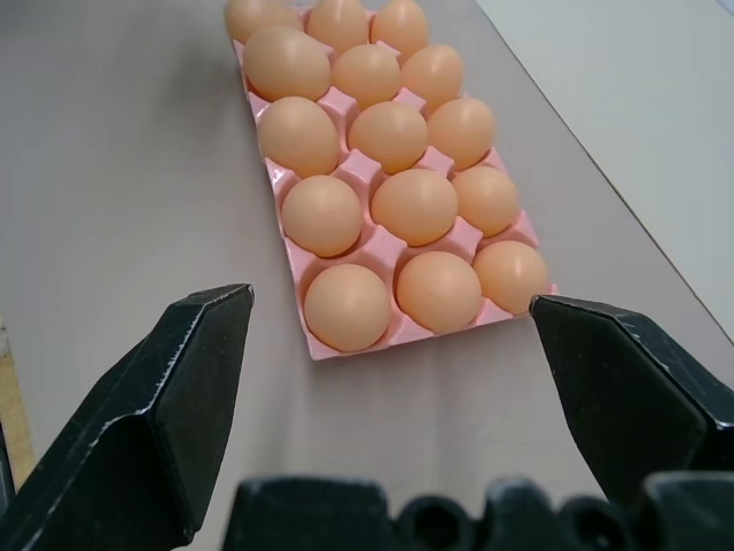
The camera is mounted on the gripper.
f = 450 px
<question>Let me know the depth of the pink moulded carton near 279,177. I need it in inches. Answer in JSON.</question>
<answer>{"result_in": 8.6}</answer>
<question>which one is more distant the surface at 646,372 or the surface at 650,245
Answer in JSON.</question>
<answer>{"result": "surface at 650,245"}</answer>
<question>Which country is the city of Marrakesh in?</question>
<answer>Marrakesh is in Morocco.</answer>
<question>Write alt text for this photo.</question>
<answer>A pink tray of light brown eggs sits on a grey surface in front of a black robot gripper.</answer>
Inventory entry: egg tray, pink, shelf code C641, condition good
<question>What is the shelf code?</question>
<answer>C641</answer>
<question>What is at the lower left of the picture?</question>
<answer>A black gripper finger</answer>
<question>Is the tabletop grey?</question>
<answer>Yes, the tabletop is grey.</answer>
